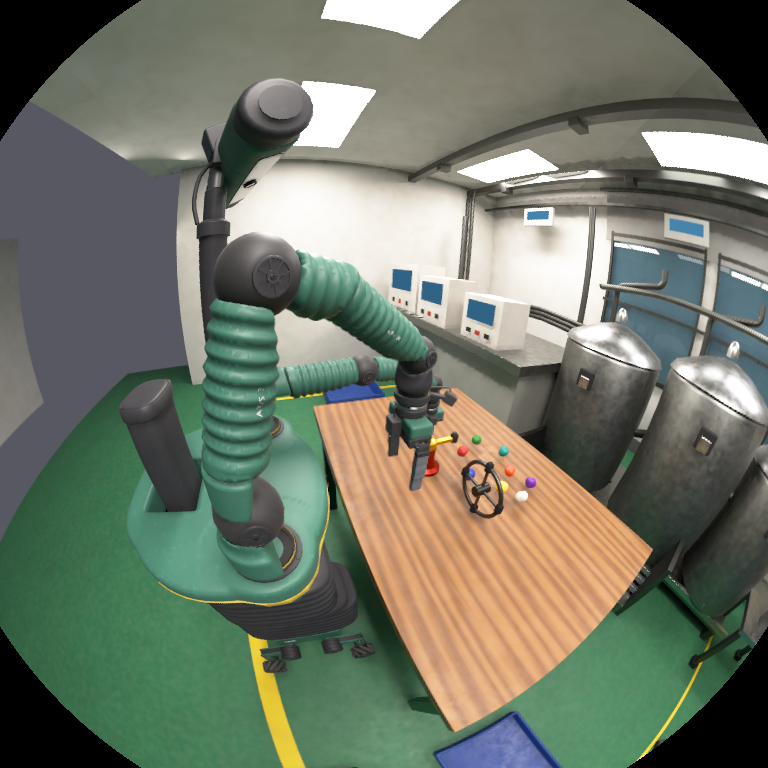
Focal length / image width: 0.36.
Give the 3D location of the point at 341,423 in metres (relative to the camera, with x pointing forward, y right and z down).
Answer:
(1.422, -0.224, 0.208)

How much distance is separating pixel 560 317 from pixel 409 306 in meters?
1.79

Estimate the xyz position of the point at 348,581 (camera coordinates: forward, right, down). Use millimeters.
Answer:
(858, -137, 760)

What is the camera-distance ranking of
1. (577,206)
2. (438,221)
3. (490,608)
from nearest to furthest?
(490,608) < (577,206) < (438,221)

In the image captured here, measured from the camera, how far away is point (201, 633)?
0.81 metres

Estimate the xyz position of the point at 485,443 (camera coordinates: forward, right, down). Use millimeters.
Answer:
(1306, 516, 303)

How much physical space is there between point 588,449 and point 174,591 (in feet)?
7.55

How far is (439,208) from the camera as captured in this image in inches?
150.83

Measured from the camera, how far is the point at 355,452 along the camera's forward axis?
120.8 cm

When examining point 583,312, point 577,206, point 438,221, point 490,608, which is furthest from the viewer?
point 438,221

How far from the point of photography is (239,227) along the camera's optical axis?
296.4 cm

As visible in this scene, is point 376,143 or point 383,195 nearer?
point 376,143

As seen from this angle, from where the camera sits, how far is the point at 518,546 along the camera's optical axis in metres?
0.74

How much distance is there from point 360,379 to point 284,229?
3.51 meters

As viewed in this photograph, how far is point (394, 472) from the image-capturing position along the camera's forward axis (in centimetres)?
110.0

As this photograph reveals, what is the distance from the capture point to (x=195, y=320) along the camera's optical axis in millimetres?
3234

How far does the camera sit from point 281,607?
0.57m

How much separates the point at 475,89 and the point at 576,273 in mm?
2826

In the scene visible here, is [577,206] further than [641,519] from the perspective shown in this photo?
Yes

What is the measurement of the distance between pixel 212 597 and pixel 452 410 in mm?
1507

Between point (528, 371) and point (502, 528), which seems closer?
point (502, 528)

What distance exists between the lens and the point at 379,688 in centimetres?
72.5

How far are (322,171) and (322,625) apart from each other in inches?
181.45
